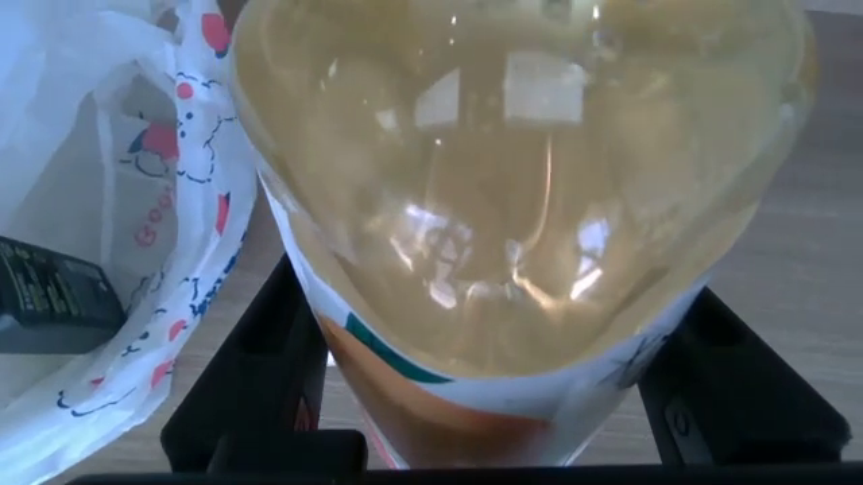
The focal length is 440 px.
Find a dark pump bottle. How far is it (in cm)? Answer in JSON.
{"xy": [61, 309], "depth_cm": 27.1}
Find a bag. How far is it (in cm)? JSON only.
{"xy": [130, 181], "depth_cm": 35.6}
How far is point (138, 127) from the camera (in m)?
0.358
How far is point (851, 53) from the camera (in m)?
0.402
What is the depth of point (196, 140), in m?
0.292
